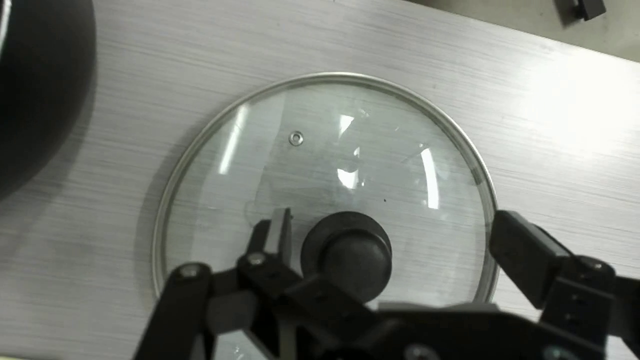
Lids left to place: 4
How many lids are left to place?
There are 4 lids left to place.
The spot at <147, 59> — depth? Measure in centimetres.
24.1 cm
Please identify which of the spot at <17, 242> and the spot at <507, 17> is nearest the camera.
the spot at <17, 242>
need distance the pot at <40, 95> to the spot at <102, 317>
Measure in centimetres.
15.0 cm
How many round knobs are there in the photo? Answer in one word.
One
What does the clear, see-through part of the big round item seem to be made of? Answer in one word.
Glass
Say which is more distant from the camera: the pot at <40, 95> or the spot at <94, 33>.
the spot at <94, 33>
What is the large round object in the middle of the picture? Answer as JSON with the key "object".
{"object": "lid"}
